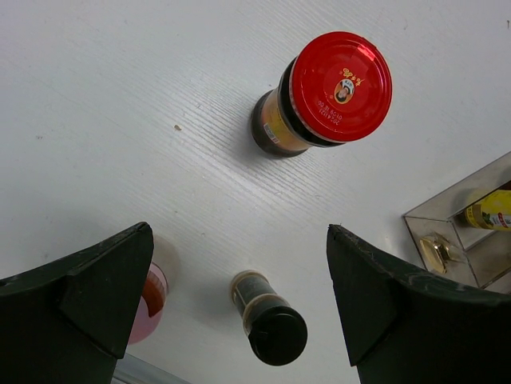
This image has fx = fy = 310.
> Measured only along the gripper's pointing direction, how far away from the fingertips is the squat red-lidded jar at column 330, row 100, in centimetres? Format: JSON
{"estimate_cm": 7.9}
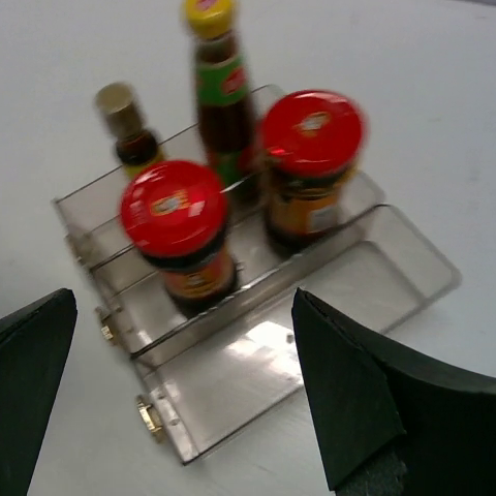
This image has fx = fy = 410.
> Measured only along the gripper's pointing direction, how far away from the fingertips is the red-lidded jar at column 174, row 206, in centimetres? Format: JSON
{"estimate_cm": 9.3}
